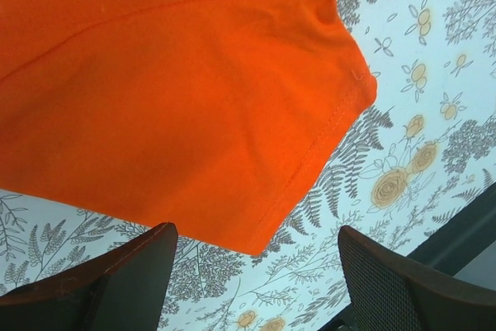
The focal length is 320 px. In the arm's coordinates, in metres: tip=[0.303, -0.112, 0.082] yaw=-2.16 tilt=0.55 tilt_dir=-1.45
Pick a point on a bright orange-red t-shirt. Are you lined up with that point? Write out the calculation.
Bright orange-red t-shirt: at (195, 110)
Where the gripper would land: (211, 171)
Offset right in the image ~ -0.006 m
Offset up in the image ~ 0.040 m
Image right, in the arm's axes = (cos(yaw), sin(yaw)) = (cos(-2.16), sin(-2.16)) = (-0.556, -0.831)
Image up, in the arm's axes = (-sin(yaw), cos(yaw)) = (0.831, -0.556)
Move = offset right * image right + offset up * image up = -0.006 * (-0.556, -0.831) + 0.040 * (0.831, -0.556) = (0.037, -0.017) m
New position = tip + move = (0.303, -0.112) + (0.037, -0.017) = (0.340, -0.129) m
Distance to move = sqrt(0.037**2 + (-0.017)**2) = 0.041 m
Lined up (within 0.02 m)? 0.041 >= 0.02, so no
